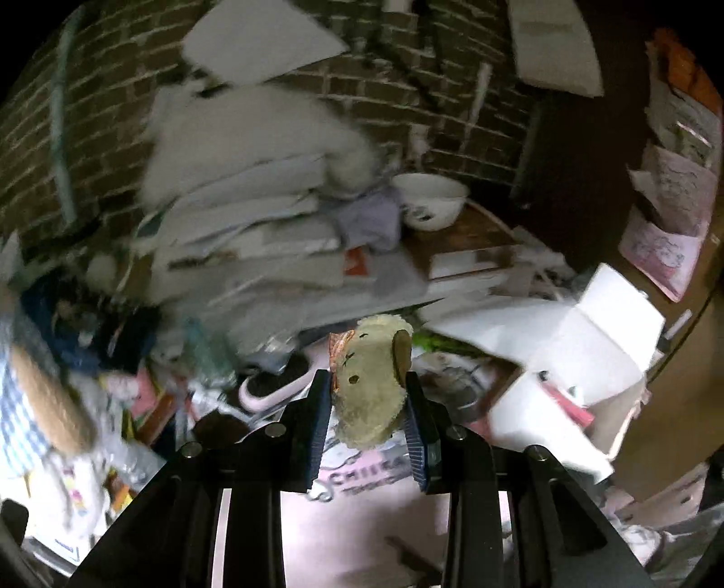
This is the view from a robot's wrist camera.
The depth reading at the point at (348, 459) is 11 in.
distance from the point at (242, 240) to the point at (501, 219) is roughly 17 in
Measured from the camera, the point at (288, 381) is 12 in away.
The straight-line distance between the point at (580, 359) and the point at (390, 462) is 11 in.
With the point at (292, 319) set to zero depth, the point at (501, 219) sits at 5 in.
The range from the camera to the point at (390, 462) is 11 in.
